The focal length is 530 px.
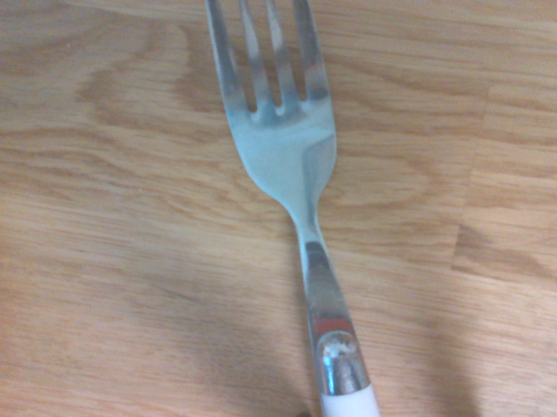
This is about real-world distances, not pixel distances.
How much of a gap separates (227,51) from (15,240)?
7.4 cm

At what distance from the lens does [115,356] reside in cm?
14.1

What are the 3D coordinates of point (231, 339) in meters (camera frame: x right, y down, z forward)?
(-0.013, 0.036, 0.142)

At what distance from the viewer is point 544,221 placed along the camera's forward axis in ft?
0.461

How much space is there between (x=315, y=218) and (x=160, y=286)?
45 millimetres

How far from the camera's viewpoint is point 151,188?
0.139m

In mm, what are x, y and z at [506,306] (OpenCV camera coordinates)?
(60, 27, 142)

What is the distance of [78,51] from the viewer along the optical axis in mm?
136

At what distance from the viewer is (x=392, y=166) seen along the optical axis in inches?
5.48

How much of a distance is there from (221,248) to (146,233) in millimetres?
20

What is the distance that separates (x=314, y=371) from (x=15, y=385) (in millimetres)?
80

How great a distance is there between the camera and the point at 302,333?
0.466 feet

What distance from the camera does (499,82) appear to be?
5.44 inches

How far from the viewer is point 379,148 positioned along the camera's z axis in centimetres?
13.9

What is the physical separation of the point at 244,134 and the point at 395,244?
4.9cm

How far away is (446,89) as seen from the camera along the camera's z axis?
138 millimetres

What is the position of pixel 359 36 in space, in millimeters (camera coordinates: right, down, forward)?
(20, -43, 137)

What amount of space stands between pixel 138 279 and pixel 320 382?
0.054 meters
